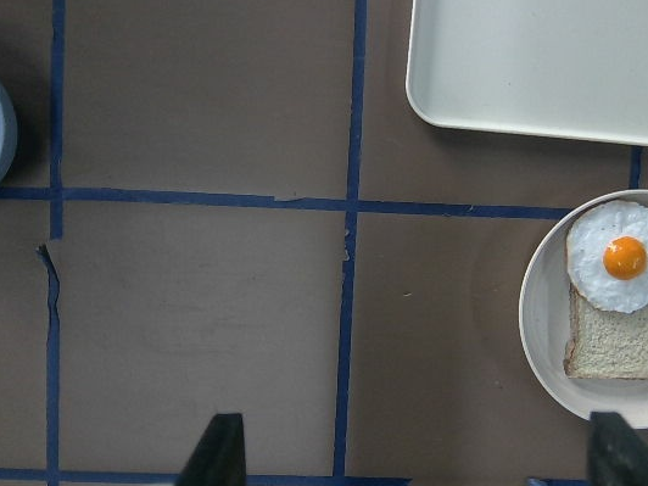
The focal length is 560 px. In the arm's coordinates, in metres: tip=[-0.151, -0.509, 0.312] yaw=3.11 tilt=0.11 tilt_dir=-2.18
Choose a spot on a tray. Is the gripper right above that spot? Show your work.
Tray: pixel (585, 34)
Where the gripper would land: (363, 285)
Offset right in the image ~ 0.188 m
Offset up in the image ~ 0.207 m
Image right, in the arm's axes = (cos(yaw), sin(yaw)) = (cos(3.11), sin(3.11)) = (-1.000, 0.032)
Image up, in the arm's axes = (-sin(yaw), cos(yaw)) = (-0.032, -1.000)
Move = offset right * image right + offset up * image up = 0.188 * (-1.000, 0.032) + 0.207 * (-0.032, -1.000) = (-0.195, -0.201) m
Target = tip + move = (-0.151, -0.509) + (-0.195, -0.201) = (-0.346, -0.710) m
Distance to move = sqrt((-0.195)**2 + (-0.201)**2) = 0.280 m
Lined up (within 0.02 m)? 0.280 >= 0.02, so no
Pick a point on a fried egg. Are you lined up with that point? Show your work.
Fried egg: pixel (620, 241)
Where the gripper would land: (363, 285)
Offset right in the image ~ 0.205 m
Offset up in the image ~ 0.034 m
Image right, in the arm's axes = (cos(yaw), sin(yaw)) = (cos(3.11), sin(3.11)) = (-1.000, 0.032)
Image up, in the arm's axes = (-sin(yaw), cos(yaw)) = (-0.032, -1.000)
Move = offset right * image right + offset up * image up = 0.205 * (-1.000, 0.032) + 0.034 * (-0.032, -1.000) = (-0.206, -0.027) m
Target = tip + move = (-0.151, -0.509) + (-0.206, -0.027) = (-0.357, -0.536) m
Distance to move = sqrt((-0.206)**2 + (-0.027)**2) = 0.208 m
Lined up (within 0.02 m)? 0.208 >= 0.02, so no
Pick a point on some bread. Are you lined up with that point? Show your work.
Bread: pixel (647, 344)
Where the gripper would land: (363, 285)
Offset right in the image ~ 0.235 m
Offset up in the image ~ -0.052 m
Image right, in the arm's axes = (cos(yaw), sin(yaw)) = (cos(3.11), sin(3.11)) = (-1.000, 0.032)
Image up, in the arm's axes = (-sin(yaw), cos(yaw)) = (-0.032, -1.000)
Move = offset right * image right + offset up * image up = 0.235 * (-1.000, 0.032) + (-0.052) * (-0.032, -1.000) = (-0.233, 0.060) m
Target = tip + move = (-0.151, -0.509) + (-0.233, 0.060) = (-0.384, -0.449) m
Distance to move = sqrt((-0.233)**2 + 0.060**2) = 0.241 m
Lined up (within 0.02 m)? 0.241 >= 0.02, so no
